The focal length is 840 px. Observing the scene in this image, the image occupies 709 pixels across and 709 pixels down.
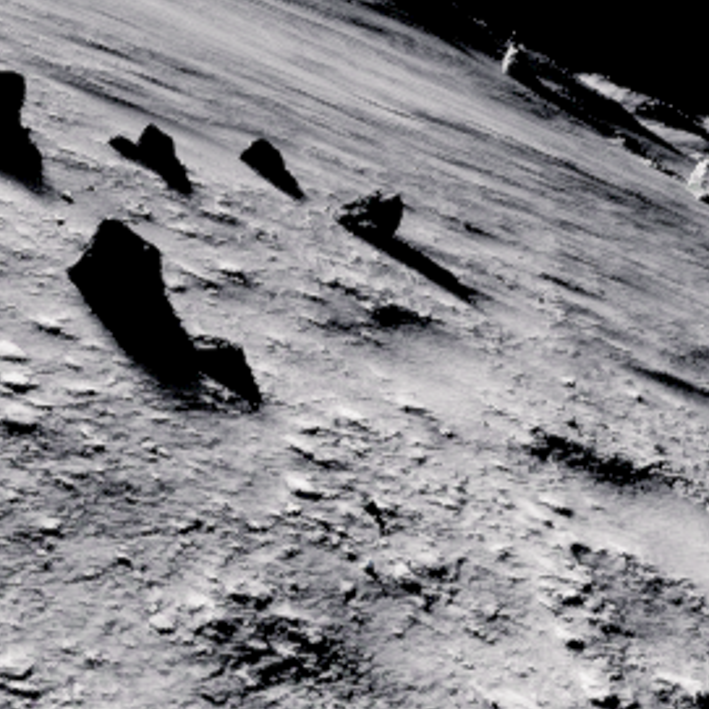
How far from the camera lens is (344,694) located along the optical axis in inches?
58.3

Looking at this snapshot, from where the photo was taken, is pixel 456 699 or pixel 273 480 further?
pixel 273 480

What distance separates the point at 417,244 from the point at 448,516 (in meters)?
3.65

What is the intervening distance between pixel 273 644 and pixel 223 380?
968 millimetres

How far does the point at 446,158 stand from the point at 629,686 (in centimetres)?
1241

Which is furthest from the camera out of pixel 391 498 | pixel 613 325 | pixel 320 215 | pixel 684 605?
pixel 613 325

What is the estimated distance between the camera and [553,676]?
1811 millimetres

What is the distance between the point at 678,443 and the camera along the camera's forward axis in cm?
400

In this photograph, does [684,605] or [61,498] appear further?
[684,605]

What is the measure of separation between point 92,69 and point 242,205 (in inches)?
118

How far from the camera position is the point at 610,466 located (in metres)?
3.22

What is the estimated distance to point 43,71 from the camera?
5425 mm

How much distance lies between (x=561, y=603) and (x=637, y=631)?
7.9 inches

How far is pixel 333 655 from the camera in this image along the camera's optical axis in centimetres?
155

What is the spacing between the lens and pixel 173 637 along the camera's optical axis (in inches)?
55.6

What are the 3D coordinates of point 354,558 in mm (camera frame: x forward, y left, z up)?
(1854, 4, -401)

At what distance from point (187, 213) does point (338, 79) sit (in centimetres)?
1658

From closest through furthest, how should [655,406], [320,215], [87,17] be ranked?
[655,406], [320,215], [87,17]

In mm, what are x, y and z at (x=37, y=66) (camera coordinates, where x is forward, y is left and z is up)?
(5515, 2227, 2023)

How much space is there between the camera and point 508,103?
54274 mm

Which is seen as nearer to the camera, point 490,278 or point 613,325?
point 490,278

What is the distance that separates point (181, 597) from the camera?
1.50m

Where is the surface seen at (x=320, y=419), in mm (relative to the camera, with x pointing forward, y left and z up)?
(2412, 98, -162)
